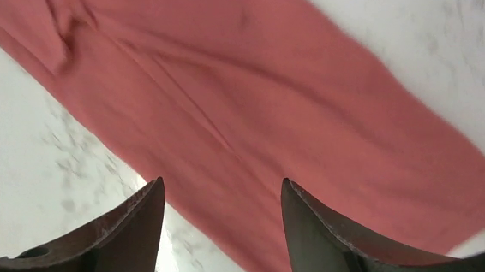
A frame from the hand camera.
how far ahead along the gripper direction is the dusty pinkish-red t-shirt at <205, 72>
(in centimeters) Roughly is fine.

17 cm

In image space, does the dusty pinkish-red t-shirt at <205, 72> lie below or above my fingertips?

Above

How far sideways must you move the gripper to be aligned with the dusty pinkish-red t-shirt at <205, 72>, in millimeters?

Left 16 mm

